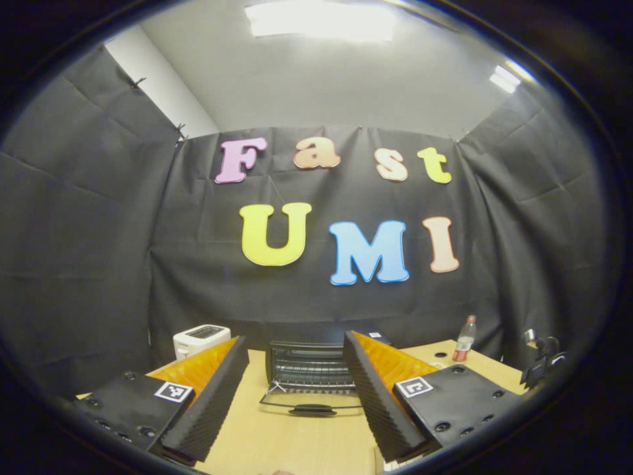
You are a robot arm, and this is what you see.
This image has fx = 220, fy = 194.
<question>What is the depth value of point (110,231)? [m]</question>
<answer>Maybe 0.599 meters.</answer>
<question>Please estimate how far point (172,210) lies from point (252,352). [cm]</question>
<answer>About 94.4 centimeters apart.</answer>
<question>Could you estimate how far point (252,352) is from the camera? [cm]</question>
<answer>Depth: 80.6 centimeters.</answer>
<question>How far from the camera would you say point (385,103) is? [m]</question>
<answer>I'd say 1.922 meters.</answer>
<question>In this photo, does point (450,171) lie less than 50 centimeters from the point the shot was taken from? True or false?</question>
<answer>False.</answer>
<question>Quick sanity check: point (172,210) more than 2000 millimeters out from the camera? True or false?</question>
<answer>False.</answer>
